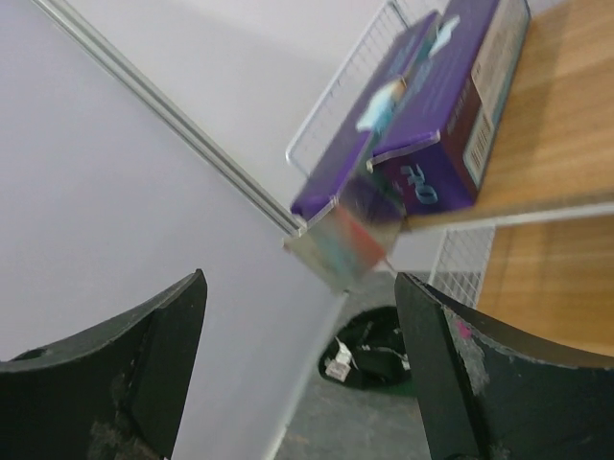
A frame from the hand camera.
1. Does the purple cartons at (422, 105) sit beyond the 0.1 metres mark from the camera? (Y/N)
Y
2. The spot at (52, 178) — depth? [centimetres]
Estimated at 59.2 centimetres.
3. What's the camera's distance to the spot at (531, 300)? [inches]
Looks like 12.3 inches.
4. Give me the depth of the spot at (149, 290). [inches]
I'd say 26.4 inches.
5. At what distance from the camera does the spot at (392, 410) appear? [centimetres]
I'd say 61.1 centimetres.
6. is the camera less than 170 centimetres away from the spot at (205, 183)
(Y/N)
Y
